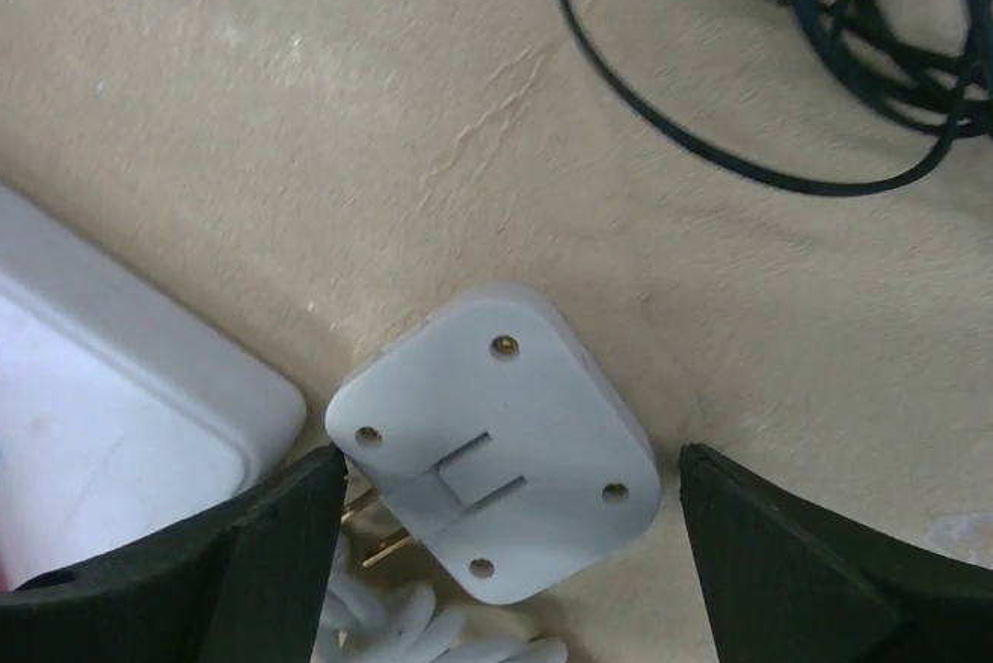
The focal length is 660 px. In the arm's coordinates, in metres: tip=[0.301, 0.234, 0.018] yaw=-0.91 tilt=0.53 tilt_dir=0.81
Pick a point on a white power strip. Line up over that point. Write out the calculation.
White power strip: at (112, 417)
Spot straight below the gripper: (513, 466)
Offset right in the picture ≈ -0.074 m
Offset up in the picture ≈ 0.020 m
Picture right, in the arm's axes = (cos(yaw), sin(yaw)) = (cos(-0.91), sin(-0.91)) = (0.614, -0.790)
Picture up, in the arm's axes = (-sin(yaw), cos(yaw)) = (0.790, 0.614)
Move = offset right * picture right + offset up * picture up = -0.074 * (0.614, -0.790) + 0.020 * (0.790, 0.614) = (-0.030, 0.071) m
New position = tip + move = (0.301, 0.234) + (-0.030, 0.071) = (0.271, 0.305) m
Distance to move = sqrt((-0.030)^2 + 0.071^2) = 0.077 m
Lined up to begin with (within 0.02 m)? 0.077 >= 0.02, so no
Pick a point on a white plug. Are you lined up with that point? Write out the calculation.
White plug: at (480, 420)
Spot straight below the gripper: (513, 466)
Offset right in the picture ≈ -0.006 m
Offset up in the picture ≈ 0.016 m
Picture right, in the arm's axes = (cos(yaw), sin(yaw)) = (cos(-0.91), sin(-0.91)) = (0.614, -0.790)
Picture up, in the arm's axes = (-sin(yaw), cos(yaw)) = (0.790, 0.614)
Move = offset right * picture right + offset up * picture up = -0.006 * (0.614, -0.790) + 0.016 * (0.790, 0.614) = (0.009, 0.015) m
New position = tip + move = (0.301, 0.234) + (0.009, 0.015) = (0.310, 0.249) m
Distance to move = sqrt(0.009^2 + 0.015^2) = 0.017 m
Lined up (within 0.02 m)? 0.017 < 0.02, so yes
